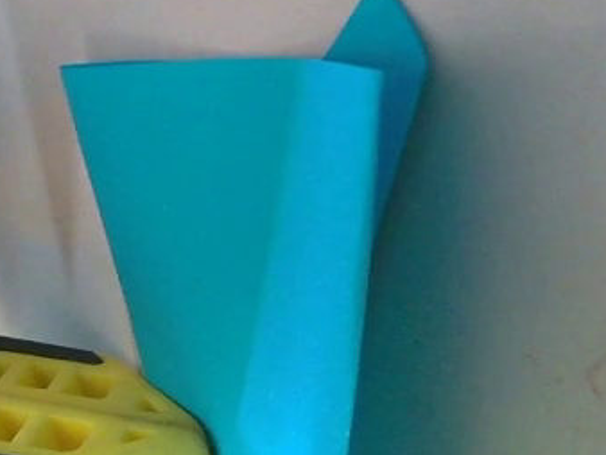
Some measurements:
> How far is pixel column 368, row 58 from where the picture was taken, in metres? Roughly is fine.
0.08
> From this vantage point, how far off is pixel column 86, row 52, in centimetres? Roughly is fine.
14
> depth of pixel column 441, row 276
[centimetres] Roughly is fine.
9
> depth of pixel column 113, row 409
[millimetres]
143
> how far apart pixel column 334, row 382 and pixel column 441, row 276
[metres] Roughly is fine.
0.02
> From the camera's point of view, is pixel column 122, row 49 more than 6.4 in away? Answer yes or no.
No.
